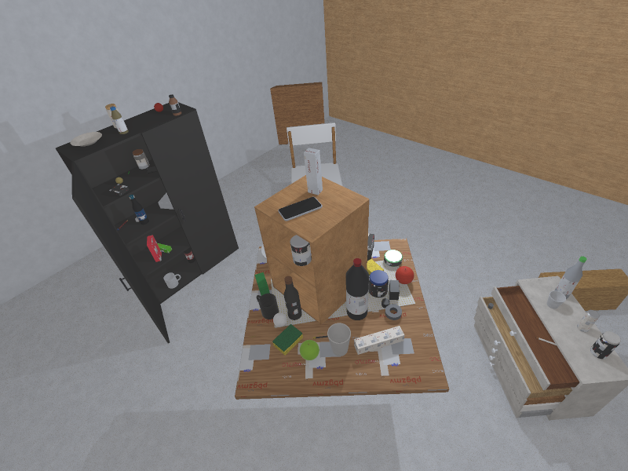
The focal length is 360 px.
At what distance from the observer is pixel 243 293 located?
284.7cm

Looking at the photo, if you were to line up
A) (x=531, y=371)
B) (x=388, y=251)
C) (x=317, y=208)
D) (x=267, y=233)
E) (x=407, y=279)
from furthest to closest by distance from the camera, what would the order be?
(x=531, y=371)
(x=388, y=251)
(x=407, y=279)
(x=267, y=233)
(x=317, y=208)

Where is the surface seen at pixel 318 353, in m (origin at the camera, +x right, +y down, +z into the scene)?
(0.016, 0.446, 1.346)

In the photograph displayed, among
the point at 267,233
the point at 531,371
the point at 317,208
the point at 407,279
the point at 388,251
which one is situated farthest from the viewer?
the point at 531,371

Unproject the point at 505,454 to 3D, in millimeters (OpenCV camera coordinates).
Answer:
(1020, 1162, 1897)

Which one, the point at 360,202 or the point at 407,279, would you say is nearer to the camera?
the point at 360,202

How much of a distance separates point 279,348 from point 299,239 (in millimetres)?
438

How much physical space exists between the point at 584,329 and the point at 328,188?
1.604 metres

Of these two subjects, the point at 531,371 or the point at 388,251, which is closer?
the point at 388,251

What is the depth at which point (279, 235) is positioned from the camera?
1499 mm

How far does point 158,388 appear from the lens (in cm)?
231.3

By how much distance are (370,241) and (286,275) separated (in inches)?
16.92

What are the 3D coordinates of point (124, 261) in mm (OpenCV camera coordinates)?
(-1158, 156, 2180)

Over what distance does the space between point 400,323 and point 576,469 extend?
134.6 cm

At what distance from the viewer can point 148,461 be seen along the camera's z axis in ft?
6.578

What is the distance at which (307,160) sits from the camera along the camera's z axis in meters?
1.272

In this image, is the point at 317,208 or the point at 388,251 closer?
the point at 317,208

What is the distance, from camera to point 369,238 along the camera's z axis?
1.721 metres

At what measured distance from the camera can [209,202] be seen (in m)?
2.760

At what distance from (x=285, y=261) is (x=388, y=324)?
493mm

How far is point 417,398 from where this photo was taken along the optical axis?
7.035 feet

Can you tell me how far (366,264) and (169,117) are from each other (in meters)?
1.647

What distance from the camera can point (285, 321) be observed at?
1462mm
